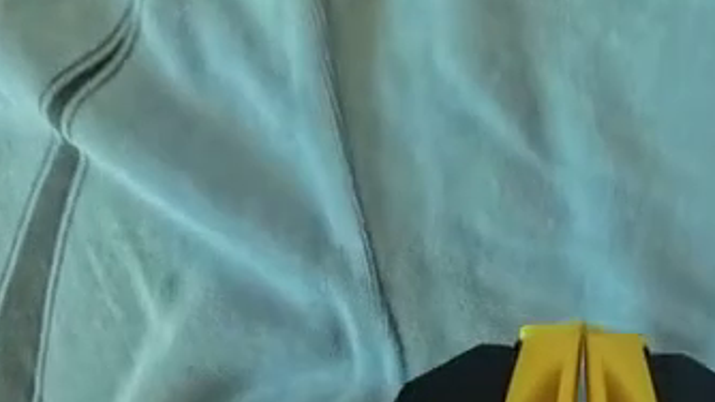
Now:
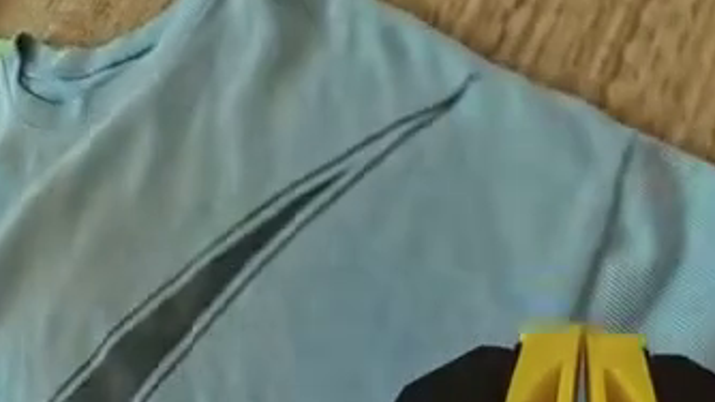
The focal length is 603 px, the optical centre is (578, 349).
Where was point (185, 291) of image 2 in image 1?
[55, 169]
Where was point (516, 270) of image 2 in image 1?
[295, 27]
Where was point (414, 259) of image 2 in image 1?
[212, 55]
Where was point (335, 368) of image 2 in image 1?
[176, 182]
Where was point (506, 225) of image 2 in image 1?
out of view
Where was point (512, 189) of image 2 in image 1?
out of view
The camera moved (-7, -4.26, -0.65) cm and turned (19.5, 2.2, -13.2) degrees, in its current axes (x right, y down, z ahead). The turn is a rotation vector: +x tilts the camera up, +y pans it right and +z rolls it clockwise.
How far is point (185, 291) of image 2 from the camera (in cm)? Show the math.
Match in image 1: (55, 169)
Lens distortion: too large to triangulate
Depth by eye ~ 25.9 cm
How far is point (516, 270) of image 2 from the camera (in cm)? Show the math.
Match in image 1: (295, 27)
Lens distortion: too large to triangulate
Depth by eye ~ 23.5 cm
